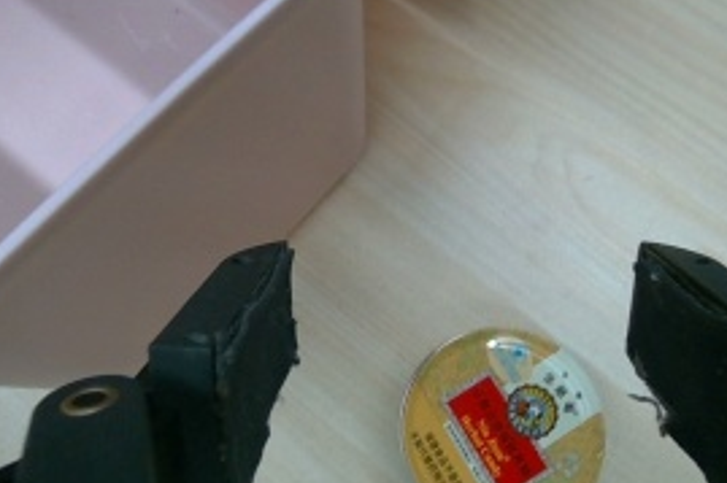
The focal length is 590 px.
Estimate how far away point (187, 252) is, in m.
0.166
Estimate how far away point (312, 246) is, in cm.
23.8
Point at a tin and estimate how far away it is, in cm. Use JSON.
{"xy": [501, 433], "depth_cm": 19.8}
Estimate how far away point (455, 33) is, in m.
0.269
